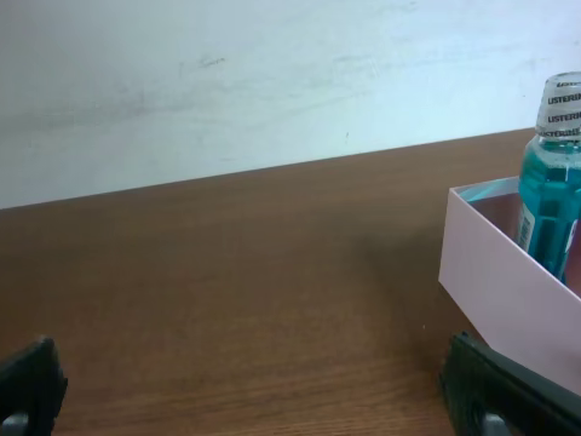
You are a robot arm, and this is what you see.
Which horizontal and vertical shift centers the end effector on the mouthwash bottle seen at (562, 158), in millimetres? Right: 188 millimetres, then up: 1 millimetre.
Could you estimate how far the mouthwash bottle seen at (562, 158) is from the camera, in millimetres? 238 millimetres.
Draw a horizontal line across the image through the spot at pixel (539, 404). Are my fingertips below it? No.
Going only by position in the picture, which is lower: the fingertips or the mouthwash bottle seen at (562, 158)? The fingertips are lower in the picture.
